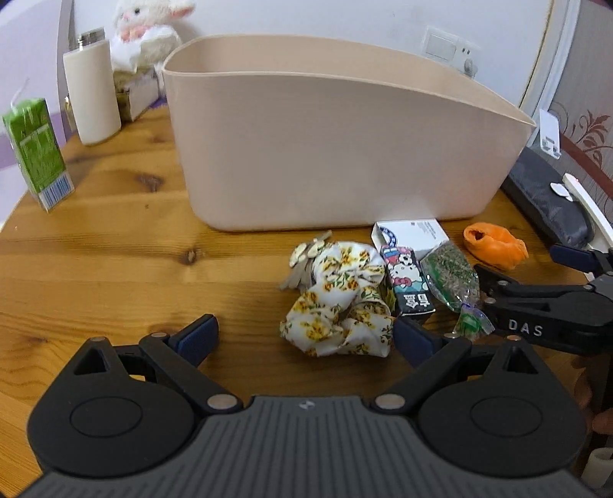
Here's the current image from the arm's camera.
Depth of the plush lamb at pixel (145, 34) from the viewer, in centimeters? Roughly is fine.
31 cm
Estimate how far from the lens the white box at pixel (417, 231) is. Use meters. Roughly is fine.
0.21 m
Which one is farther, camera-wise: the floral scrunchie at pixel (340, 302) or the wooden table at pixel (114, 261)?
the wooden table
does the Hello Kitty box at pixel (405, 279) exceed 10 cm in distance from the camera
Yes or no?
yes
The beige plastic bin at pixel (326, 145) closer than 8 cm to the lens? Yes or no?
no
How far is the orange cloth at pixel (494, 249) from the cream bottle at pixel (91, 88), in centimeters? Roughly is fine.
46 cm
